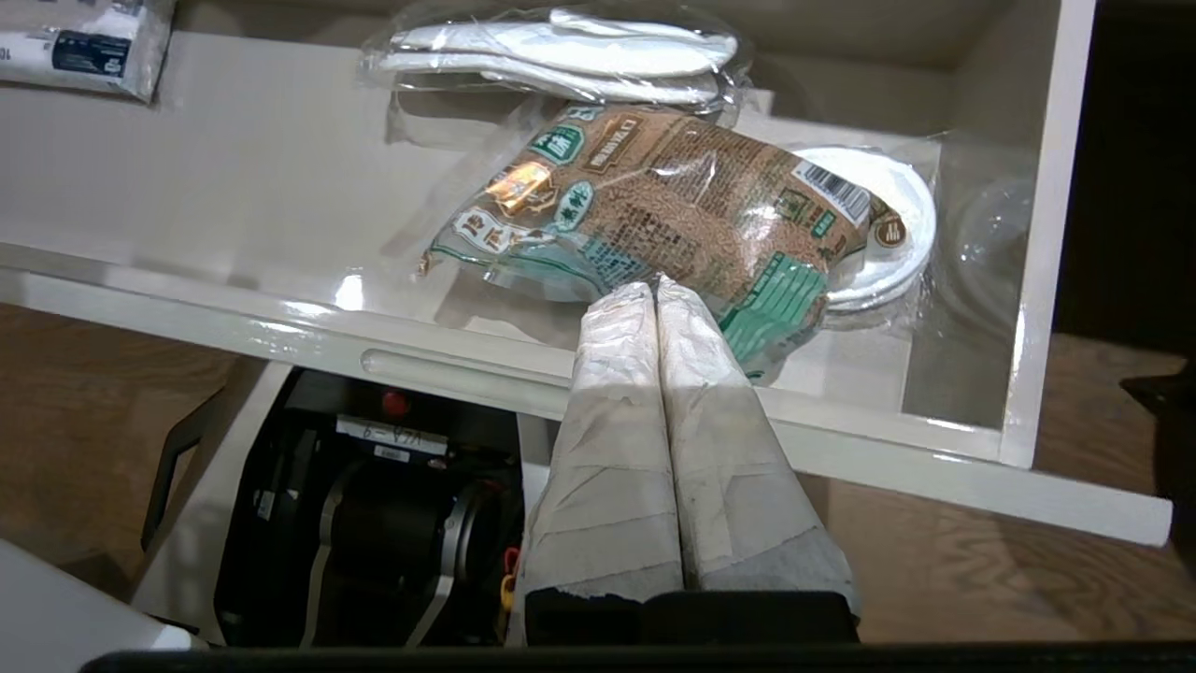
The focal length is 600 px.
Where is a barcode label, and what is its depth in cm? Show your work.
Location: (845, 193)
Opposite edges: (803, 161), (867, 213)
Apparent size = sqrt((867 - 803)**2 + (213 - 161)**2) = 82 px
Real size ~ 4.9 cm
Depth = focal length * real size / apparent size = 600 * 4.9 / 82 = 35.9 cm
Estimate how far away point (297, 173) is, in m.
0.528
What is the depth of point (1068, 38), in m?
0.281
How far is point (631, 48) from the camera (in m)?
0.399
